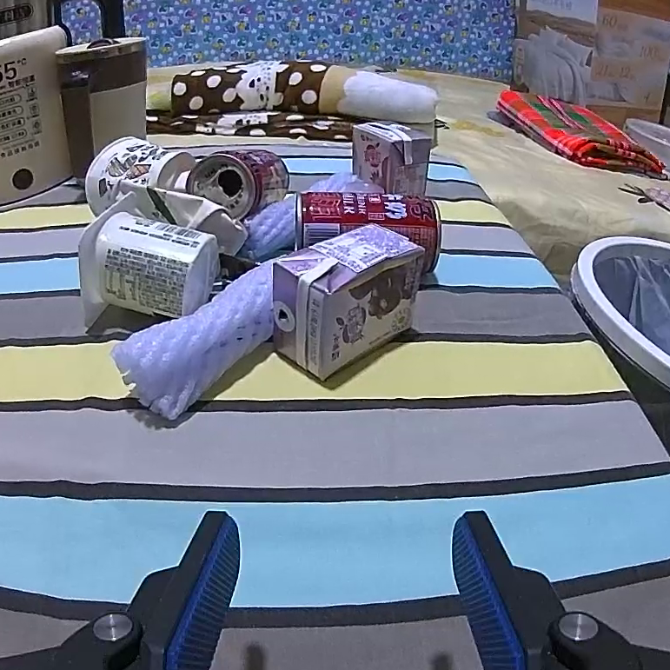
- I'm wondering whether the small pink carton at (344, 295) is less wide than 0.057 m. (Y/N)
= N
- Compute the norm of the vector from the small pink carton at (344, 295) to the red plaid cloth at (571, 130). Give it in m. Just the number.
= 0.942
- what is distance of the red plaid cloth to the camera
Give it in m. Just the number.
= 0.917
